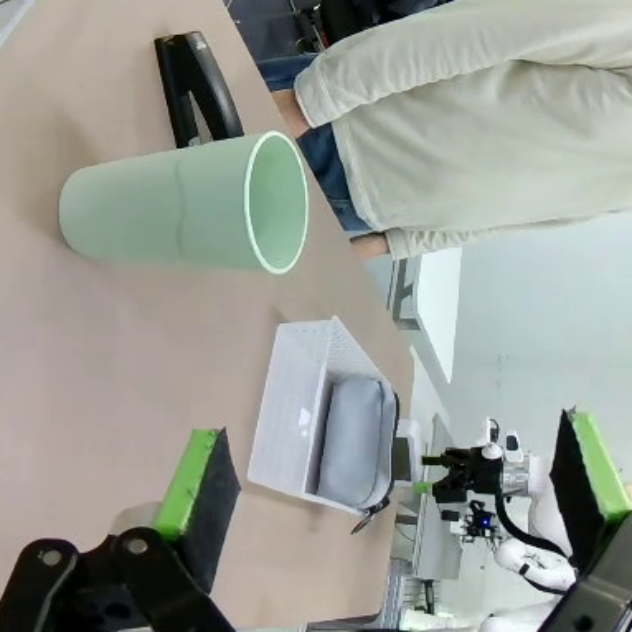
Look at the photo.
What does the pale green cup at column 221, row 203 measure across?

Around 2.8 inches.

